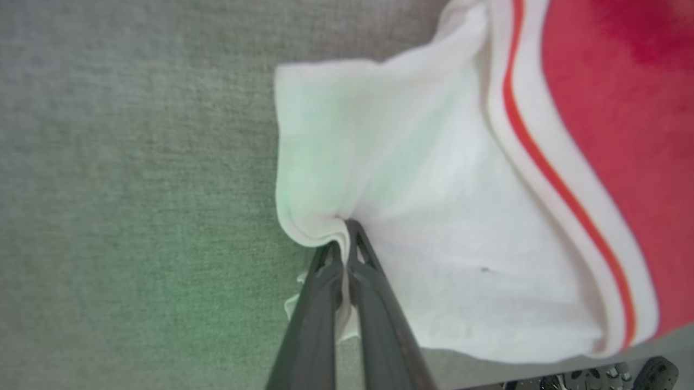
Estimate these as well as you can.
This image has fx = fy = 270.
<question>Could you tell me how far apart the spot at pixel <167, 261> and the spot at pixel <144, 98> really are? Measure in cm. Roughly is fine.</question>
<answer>About 5 cm.</answer>
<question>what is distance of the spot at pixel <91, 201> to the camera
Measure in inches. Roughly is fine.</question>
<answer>About 3 in.</answer>
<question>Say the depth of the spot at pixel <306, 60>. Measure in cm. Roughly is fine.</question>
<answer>About 7 cm.</answer>
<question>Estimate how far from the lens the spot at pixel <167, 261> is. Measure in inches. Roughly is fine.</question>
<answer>About 3 in.</answer>
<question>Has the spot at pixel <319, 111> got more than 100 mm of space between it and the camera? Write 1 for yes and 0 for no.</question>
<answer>0</answer>
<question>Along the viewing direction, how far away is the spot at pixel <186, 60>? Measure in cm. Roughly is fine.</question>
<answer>About 7 cm.</answer>
